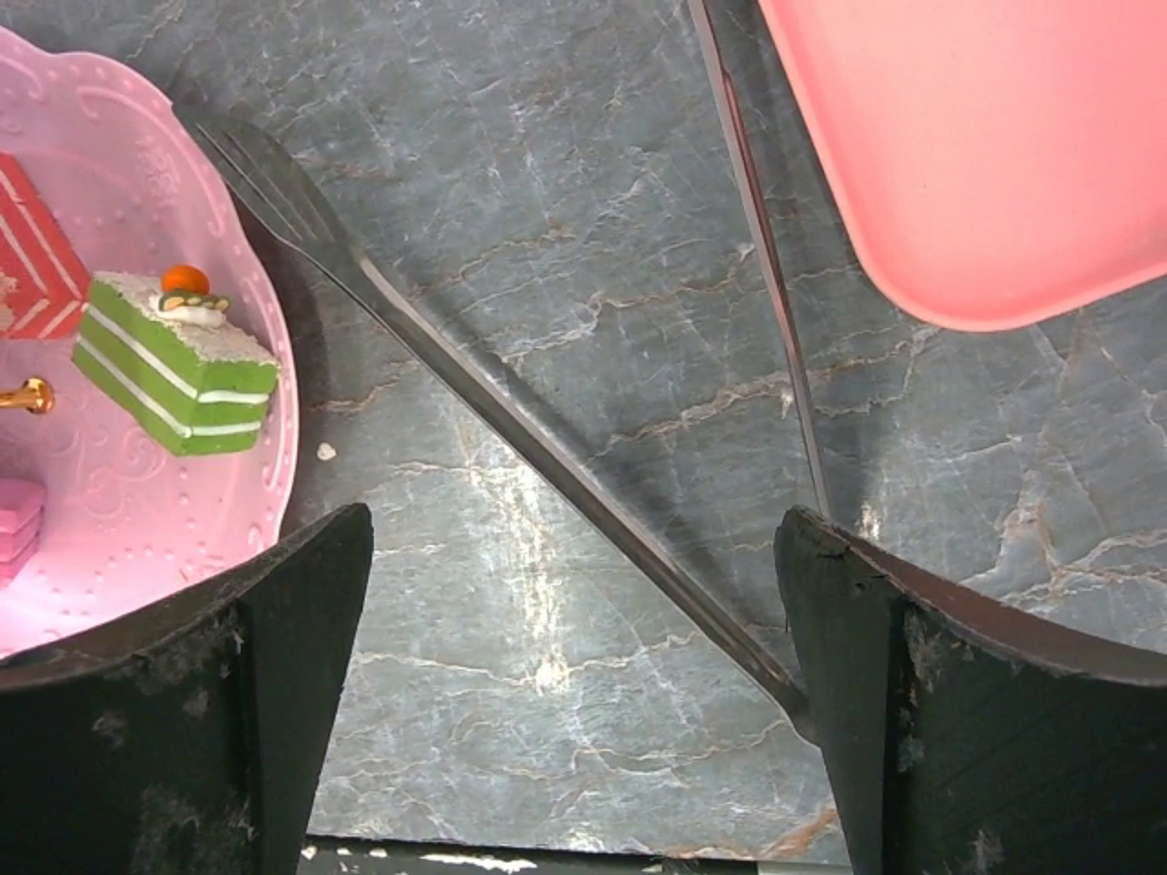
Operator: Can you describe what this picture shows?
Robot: A gripper's two dark jaws are over a grey stone-patterned surface with metal cutlery, a plate of toy-like cake slices and a tray.
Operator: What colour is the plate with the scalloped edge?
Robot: Pink
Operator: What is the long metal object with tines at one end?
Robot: A fork
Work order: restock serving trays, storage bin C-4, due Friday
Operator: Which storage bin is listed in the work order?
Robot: C-4
Operator: I need the width of the green slice at (174, 356). Use millimetres.
Robot: About 47 millimeters
Operator: Need depth of the green slice at (174, 356) from the camera. Use millimetres.
Robot: About 213 millimeters
